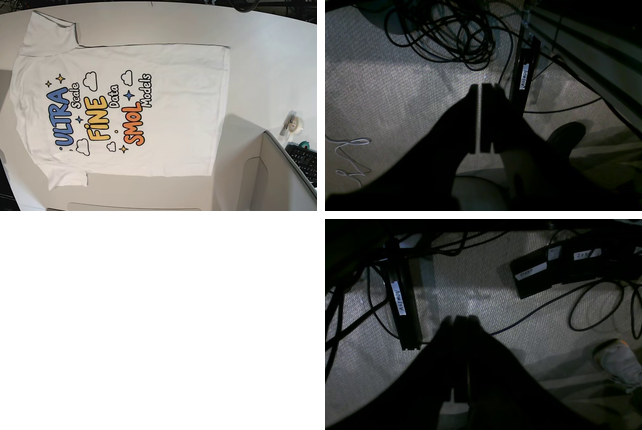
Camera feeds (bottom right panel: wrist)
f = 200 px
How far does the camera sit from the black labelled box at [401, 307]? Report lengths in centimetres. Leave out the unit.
50.1
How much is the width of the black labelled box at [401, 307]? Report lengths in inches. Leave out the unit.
2.5
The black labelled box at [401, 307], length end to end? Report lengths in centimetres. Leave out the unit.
22.5
